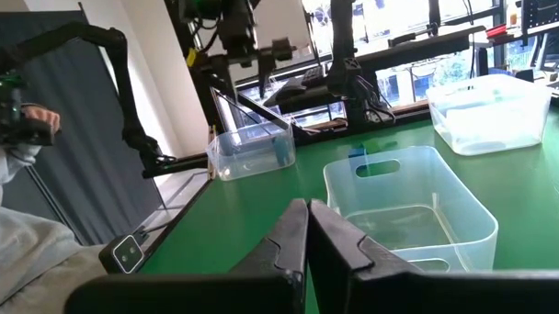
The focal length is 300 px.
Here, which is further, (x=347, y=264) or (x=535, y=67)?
(x=535, y=67)

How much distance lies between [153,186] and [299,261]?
2980 mm

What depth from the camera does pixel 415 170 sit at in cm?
38.4

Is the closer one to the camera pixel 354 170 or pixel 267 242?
pixel 267 242

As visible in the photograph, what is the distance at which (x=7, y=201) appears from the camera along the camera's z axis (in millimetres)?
1699

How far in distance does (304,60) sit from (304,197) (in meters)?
2.86

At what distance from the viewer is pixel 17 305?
1.196ft

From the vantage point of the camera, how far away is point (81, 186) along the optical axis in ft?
6.93

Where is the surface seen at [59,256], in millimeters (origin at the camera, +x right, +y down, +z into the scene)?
(-314, 142, 423)

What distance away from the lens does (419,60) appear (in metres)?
1.00

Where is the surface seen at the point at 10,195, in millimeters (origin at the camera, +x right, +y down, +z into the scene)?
(-1544, 219, 1714)

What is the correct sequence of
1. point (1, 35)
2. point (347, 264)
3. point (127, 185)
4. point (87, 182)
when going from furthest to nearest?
point (127, 185)
point (87, 182)
point (1, 35)
point (347, 264)

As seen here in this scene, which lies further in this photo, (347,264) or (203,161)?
(203,161)

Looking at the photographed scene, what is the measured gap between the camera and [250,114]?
79.9 centimetres

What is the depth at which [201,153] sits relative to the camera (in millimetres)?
890

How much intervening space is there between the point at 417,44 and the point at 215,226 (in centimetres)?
88.2

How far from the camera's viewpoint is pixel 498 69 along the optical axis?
2.49m

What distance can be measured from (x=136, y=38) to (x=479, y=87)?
3.43 metres

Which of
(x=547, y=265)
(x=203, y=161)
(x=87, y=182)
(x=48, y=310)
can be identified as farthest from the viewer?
(x=87, y=182)

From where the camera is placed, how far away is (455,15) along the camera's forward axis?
3142 millimetres

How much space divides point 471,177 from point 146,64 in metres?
3.49

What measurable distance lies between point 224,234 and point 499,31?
2413 millimetres

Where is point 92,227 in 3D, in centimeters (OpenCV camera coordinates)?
(-134.3, 50.5, 213.9)
